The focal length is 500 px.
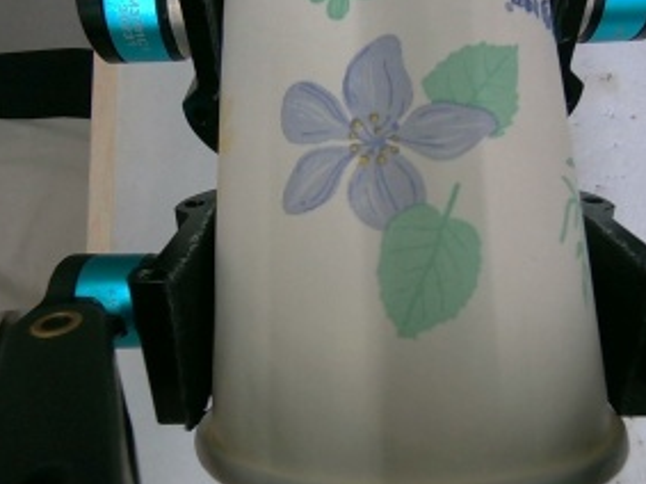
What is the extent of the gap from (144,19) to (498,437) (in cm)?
9.3

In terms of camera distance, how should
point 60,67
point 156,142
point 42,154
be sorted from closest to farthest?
point 156,142
point 42,154
point 60,67

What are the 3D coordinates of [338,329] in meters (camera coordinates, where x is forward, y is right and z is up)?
(0.059, 0.002, -0.010)

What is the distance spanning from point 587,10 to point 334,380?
3.01 inches

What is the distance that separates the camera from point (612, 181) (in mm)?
194

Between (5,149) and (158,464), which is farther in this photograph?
(5,149)

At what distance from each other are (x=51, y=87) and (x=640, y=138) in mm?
433

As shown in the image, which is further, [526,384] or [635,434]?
[635,434]

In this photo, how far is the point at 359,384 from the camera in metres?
0.058

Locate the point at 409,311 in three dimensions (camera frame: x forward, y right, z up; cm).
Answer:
(5.7, 1.0, -0.8)

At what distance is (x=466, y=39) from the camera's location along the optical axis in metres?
0.059

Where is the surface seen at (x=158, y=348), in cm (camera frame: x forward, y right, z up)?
(7.2, -2.3, -1.5)

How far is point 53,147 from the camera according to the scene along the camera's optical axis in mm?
355

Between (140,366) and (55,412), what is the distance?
0.139 m

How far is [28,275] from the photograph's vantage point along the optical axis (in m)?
0.331

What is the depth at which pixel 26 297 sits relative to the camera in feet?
1.090

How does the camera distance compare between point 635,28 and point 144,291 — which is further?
point 635,28

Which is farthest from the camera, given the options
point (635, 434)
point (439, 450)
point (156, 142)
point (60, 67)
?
point (60, 67)

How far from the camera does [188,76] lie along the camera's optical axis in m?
0.212

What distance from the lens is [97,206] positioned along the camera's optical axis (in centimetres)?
20.0

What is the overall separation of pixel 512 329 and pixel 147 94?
0.193 m

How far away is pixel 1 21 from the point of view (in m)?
0.901

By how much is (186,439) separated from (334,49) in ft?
0.521
